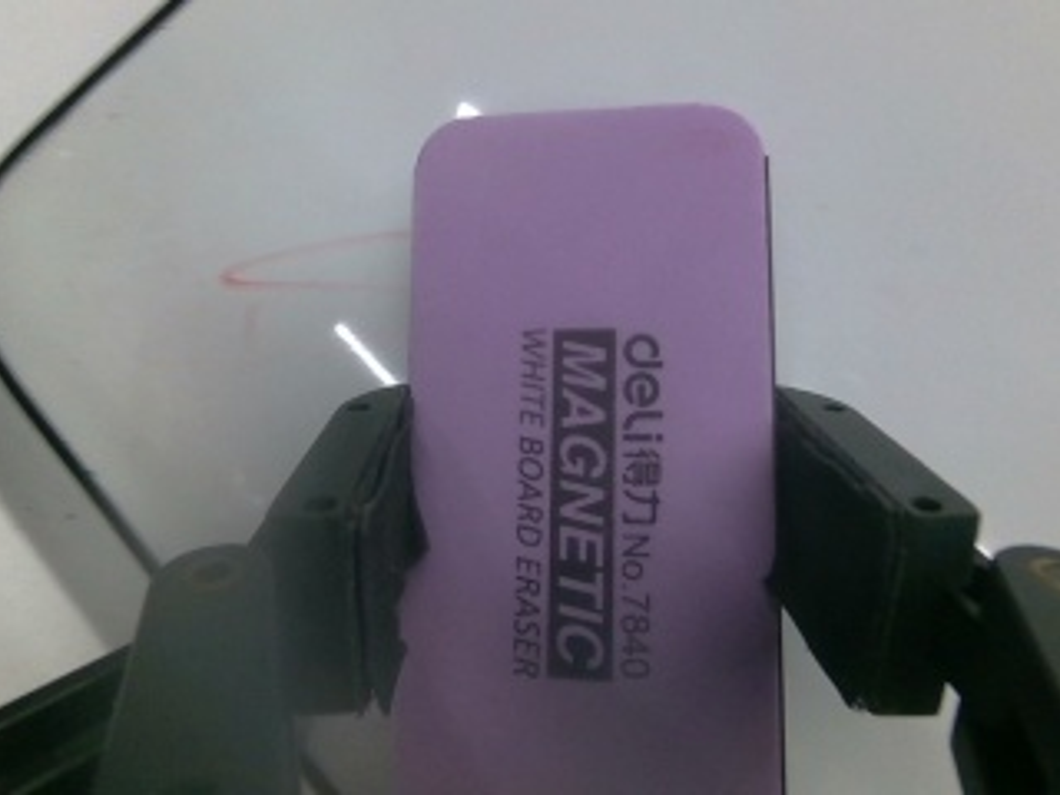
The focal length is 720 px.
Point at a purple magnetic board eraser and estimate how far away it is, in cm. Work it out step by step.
Location: (587, 687)
Endpoints: (415, 450), (773, 450)
Apparent span = 773 - 415 = 358 px
True span ≈ 4.2 cm
Depth = focal length × true span / apparent span = 720 × 4.2 / 358 = 8.4 cm
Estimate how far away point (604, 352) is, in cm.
8.5
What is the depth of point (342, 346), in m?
0.131
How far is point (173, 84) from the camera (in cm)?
14.3
